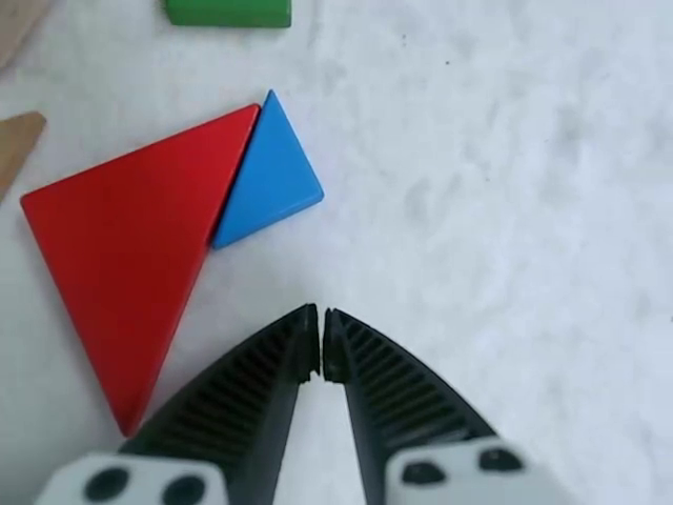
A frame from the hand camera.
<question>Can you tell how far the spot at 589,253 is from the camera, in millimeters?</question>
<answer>205 mm.</answer>
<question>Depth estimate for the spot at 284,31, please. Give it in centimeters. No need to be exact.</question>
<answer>20 cm.</answer>
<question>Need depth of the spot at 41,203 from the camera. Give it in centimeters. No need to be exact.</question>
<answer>17 cm.</answer>
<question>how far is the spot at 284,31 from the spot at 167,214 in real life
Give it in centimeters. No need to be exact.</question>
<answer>9 cm.</answer>
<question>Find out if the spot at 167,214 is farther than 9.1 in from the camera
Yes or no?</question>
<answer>No.</answer>
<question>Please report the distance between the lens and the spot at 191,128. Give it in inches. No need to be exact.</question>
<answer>7 in.</answer>
